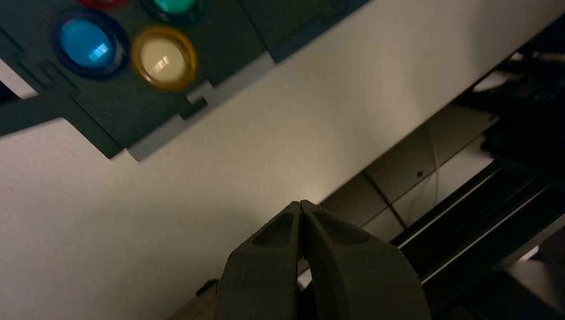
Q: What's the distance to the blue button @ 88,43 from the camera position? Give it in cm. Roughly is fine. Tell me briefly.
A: About 13 centimetres.
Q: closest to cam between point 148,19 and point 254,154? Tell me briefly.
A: point 148,19
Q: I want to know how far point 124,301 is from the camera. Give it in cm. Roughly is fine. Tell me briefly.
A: Somewhere near 31 centimetres.
